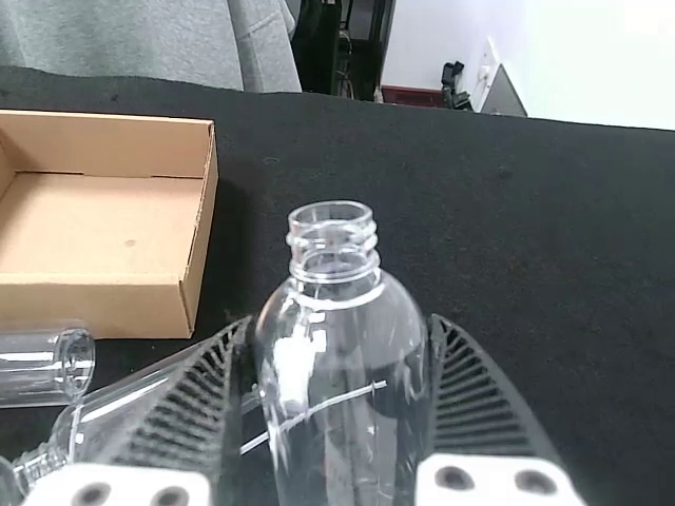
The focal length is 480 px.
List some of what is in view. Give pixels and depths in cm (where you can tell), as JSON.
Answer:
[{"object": "upright clear bottle", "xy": [332, 316]}, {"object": "open box wall", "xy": [107, 285], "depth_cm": 24.3}]

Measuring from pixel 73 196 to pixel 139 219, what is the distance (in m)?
0.056

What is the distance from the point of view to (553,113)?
3.283 ft

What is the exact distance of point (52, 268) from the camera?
30.2cm

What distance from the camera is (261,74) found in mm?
585

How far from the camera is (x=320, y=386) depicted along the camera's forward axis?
11.2 centimetres

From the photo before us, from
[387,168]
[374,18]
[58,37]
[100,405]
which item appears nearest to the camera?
[100,405]

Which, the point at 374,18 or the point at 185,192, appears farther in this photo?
the point at 374,18

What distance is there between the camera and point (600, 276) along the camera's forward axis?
12.60 inches

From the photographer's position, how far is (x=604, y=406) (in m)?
0.260

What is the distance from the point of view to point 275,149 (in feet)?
1.285

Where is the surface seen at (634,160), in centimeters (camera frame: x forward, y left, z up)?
(41.1, -25.9, 7.4)

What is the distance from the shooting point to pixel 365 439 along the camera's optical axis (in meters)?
0.114

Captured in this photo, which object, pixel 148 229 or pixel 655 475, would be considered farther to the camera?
pixel 148 229

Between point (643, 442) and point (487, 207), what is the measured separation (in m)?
0.178

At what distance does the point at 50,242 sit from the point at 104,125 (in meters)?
0.090

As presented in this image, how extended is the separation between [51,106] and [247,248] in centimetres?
24.8

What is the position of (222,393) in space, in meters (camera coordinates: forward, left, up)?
(0.104, 0.024, -0.032)
